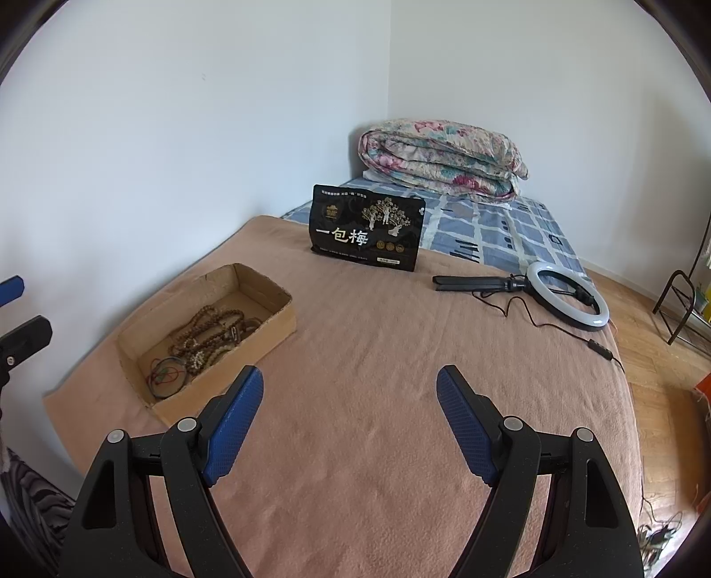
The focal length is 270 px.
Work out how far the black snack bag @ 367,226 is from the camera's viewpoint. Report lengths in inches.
21.5
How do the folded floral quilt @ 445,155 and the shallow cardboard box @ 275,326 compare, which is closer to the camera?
shallow cardboard box
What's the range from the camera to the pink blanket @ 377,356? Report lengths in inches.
15.2
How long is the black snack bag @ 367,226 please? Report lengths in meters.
0.236
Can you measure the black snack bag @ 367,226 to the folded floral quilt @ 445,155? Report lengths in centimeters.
72.8
